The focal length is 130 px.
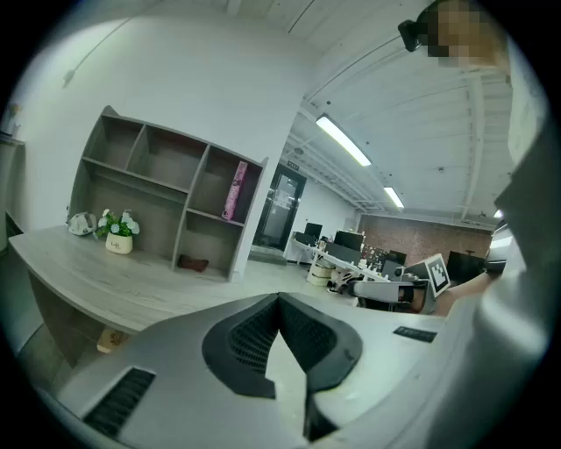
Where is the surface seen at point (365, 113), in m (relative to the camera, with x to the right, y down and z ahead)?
(1.204, -1.558, 1.377)

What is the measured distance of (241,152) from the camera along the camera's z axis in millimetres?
653

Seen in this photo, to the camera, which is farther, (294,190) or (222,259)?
(294,190)

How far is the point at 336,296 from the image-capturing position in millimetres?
2443

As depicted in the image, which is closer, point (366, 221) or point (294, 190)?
point (294, 190)

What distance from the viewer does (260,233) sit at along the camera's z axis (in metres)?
3.753

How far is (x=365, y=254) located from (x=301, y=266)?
237.8 centimetres

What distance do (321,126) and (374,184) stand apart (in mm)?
2674

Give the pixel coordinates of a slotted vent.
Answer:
[117,402]

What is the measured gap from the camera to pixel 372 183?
3223mm

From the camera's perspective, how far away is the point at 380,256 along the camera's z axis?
208.1cm

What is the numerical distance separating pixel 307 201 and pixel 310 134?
2.133 metres

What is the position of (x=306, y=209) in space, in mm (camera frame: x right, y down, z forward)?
(787, -427, 4132)

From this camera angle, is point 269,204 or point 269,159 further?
point 269,204

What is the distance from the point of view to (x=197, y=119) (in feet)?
1.704

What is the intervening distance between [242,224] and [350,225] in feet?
18.262

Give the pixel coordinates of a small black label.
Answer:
[415, 333]

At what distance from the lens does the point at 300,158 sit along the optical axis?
3.333 metres

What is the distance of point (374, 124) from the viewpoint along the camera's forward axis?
1.490 m
